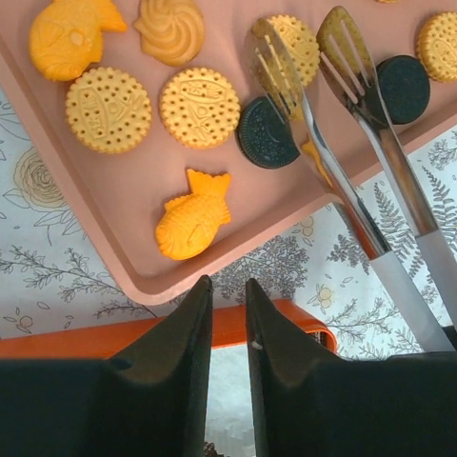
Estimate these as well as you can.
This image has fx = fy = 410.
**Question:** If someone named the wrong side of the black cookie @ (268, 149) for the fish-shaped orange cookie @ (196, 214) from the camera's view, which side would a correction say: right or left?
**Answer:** left

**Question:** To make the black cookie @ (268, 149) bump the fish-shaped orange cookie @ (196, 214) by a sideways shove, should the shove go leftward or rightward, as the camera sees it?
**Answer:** leftward

